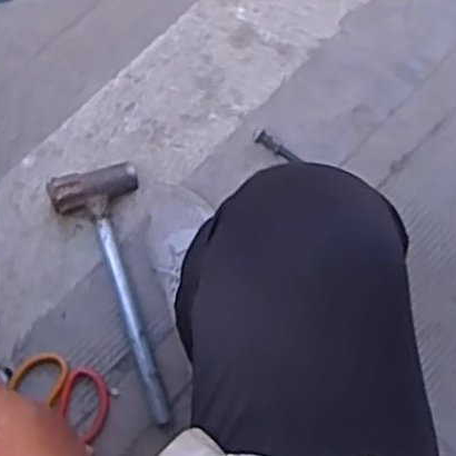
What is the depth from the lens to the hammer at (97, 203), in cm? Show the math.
Edge pixels: (121, 163), (158, 425)
Physical size across the line of sight: about 29.4 cm
Apparent size = sqrt((158 - 121)^2 + (425 - 163)^2) = 265 px
Focal length: about 800 px
Distance = focal length * physical size / apparent size = 800 * 29.4 / 265 = 88.8 cm
